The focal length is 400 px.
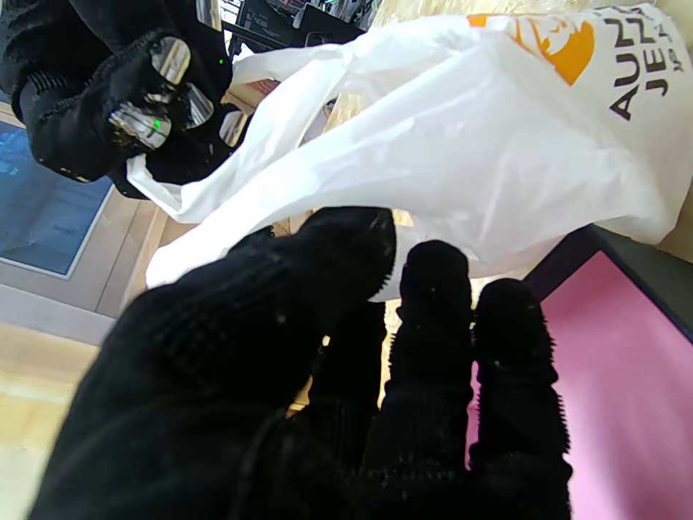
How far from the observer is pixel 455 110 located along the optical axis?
115 mm

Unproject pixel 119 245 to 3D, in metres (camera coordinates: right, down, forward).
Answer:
(-0.270, -0.017, 0.441)

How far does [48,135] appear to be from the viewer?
126 mm

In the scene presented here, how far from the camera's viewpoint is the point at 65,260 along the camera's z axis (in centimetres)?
39.2

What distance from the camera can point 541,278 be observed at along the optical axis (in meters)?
0.178

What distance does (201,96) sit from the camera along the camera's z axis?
144 millimetres

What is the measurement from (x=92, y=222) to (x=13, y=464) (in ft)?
0.875

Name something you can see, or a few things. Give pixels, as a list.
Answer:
- bag (460, 145)

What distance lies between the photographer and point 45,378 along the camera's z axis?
1.047ft

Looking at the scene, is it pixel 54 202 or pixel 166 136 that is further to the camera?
pixel 54 202

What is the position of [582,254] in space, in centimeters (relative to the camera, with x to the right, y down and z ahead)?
(9.2, -0.2, 16.6)

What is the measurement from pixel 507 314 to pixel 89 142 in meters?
0.146

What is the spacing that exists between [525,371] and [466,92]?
0.080 meters

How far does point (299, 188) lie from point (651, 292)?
0.370 ft

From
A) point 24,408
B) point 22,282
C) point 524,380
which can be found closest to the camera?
point 524,380

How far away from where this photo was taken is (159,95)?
0.124 m

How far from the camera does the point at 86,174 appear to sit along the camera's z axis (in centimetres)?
13.4

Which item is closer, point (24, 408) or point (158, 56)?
point (158, 56)
